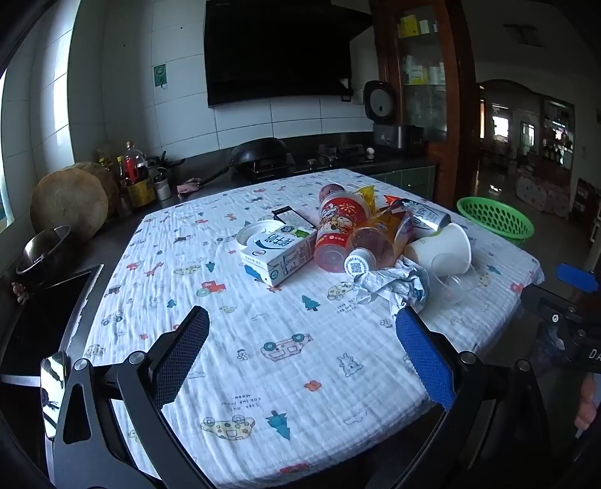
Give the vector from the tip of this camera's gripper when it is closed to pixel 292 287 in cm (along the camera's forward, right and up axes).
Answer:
(18.7, -1.4, -2.8)

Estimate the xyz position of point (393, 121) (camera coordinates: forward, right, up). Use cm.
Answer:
(140.0, 64.9, 85.8)

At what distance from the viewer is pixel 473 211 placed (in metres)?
0.625

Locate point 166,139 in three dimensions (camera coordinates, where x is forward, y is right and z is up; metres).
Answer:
(1.025, -0.749, 0.564)

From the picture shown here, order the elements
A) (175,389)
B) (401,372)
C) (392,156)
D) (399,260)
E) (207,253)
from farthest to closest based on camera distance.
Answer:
1. (392,156)
2. (207,253)
3. (399,260)
4. (401,372)
5. (175,389)

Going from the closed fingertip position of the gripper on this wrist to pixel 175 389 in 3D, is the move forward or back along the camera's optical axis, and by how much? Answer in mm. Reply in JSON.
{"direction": "back", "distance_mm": 64}

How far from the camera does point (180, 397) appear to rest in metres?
0.174

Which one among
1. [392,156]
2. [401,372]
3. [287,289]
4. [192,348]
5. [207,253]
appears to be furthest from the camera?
[392,156]

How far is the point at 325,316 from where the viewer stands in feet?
0.877

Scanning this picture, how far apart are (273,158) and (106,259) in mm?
835

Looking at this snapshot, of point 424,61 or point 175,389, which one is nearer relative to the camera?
point 175,389

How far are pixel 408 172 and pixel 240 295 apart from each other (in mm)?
1142

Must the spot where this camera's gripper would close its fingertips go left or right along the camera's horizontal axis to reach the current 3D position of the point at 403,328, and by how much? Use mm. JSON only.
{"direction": "right", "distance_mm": 50}

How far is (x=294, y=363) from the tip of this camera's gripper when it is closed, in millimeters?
122

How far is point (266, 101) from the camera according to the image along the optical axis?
1166 mm

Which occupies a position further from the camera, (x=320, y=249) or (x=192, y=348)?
(x=320, y=249)

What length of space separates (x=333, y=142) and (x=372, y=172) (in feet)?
1.747

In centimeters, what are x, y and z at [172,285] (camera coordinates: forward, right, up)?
(34.0, -21.6, -7.2)

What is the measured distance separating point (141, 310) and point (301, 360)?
10.18 inches

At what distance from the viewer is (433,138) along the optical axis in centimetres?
125.0

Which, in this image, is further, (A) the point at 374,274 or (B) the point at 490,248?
(B) the point at 490,248

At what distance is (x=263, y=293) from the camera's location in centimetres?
31.1

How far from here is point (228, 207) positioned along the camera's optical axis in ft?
2.050

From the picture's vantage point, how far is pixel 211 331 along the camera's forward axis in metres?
0.256

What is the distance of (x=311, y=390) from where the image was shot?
0.186m

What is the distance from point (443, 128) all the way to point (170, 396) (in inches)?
63.35

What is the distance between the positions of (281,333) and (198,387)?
0.113 m
